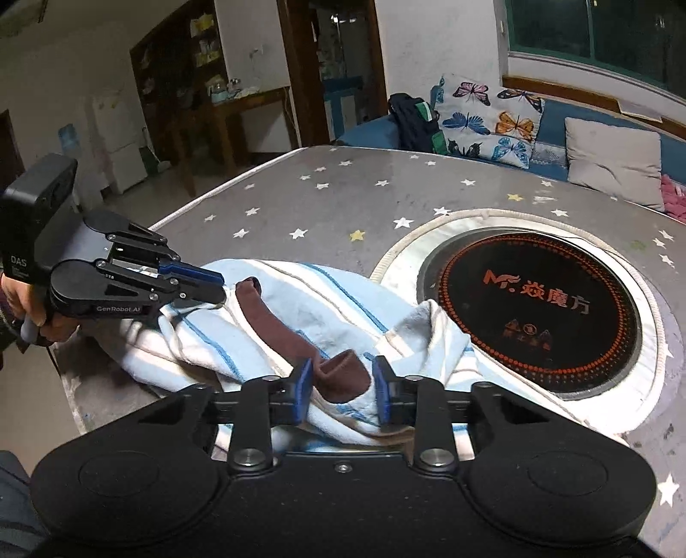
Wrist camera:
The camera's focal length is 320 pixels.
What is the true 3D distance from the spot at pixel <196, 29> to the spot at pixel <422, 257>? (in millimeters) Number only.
3885
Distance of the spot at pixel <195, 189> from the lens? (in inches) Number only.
115.3
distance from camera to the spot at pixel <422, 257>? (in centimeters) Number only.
33.6
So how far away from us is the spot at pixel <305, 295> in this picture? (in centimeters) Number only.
25.6
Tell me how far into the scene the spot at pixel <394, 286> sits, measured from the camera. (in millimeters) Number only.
304
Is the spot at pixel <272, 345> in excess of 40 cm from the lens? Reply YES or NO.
NO.
